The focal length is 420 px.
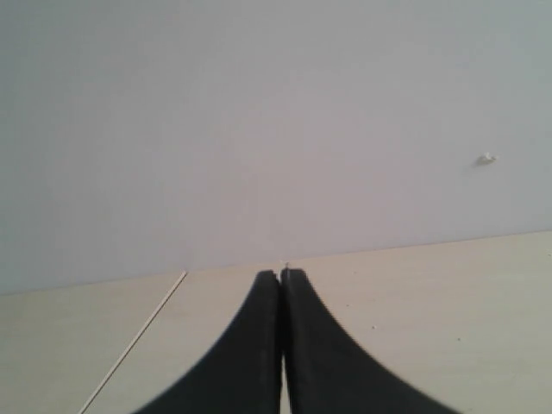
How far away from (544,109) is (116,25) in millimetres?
602

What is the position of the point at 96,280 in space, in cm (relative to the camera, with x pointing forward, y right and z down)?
(81.1, -33.8, 17.6)

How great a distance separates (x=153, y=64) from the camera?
0.627 metres

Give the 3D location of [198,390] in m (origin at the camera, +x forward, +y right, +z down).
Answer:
(0.065, -0.012, 0.031)

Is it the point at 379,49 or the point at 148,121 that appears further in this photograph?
the point at 148,121

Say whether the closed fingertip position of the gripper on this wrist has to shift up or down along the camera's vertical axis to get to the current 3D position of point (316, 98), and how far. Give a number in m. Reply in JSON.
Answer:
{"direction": "up", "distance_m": 0.161}

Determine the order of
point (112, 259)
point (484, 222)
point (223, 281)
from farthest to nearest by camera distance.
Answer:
point (112, 259) → point (223, 281) → point (484, 222)

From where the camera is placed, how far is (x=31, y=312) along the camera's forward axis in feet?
2.525

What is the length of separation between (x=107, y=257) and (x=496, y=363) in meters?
0.639

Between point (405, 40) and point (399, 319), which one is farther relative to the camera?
point (405, 40)

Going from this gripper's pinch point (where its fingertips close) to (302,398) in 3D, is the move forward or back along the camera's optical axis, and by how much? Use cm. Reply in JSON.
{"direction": "back", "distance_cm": 5.8}

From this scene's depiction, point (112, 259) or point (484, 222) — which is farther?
point (112, 259)

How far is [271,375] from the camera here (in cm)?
7.0

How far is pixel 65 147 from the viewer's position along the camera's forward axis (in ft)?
2.309

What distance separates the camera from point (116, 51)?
628 mm

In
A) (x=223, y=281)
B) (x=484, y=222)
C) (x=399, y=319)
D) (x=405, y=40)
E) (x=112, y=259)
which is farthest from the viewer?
(x=112, y=259)

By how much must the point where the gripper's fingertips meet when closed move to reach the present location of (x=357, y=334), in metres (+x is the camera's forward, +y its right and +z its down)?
(0.390, 0.097, 0.143)

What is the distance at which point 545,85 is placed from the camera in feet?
1.846

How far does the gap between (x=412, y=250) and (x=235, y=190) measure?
30.1cm

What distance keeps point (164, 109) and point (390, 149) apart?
34.7cm

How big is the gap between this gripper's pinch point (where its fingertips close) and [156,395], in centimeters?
43.3

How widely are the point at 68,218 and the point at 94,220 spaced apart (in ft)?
0.161

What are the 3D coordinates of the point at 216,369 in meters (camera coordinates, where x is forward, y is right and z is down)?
(0.071, -0.010, 0.030)

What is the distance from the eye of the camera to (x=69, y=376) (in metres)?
0.551

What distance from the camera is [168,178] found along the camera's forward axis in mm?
699

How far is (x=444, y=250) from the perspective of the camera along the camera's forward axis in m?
0.658

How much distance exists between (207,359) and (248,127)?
1.911 feet
